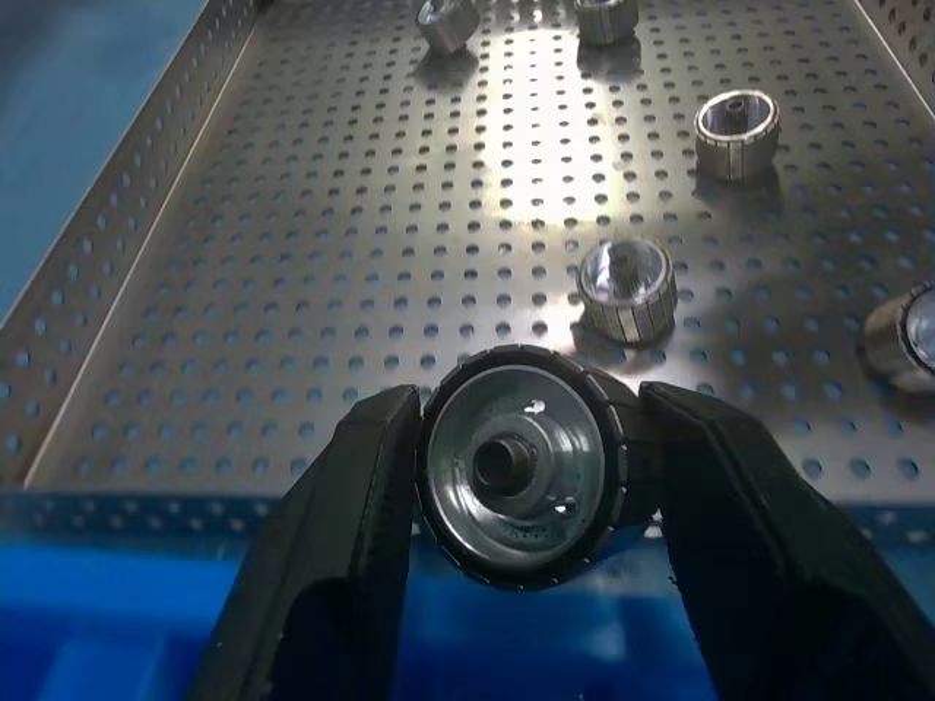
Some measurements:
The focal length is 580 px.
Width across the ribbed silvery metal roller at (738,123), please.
Looks like 3.4 cm.
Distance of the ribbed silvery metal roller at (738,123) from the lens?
I'd say 27.0 cm.
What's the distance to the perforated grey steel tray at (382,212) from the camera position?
It's 29.2 cm away.
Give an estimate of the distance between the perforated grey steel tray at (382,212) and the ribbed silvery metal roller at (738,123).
Close to 17.7 cm.
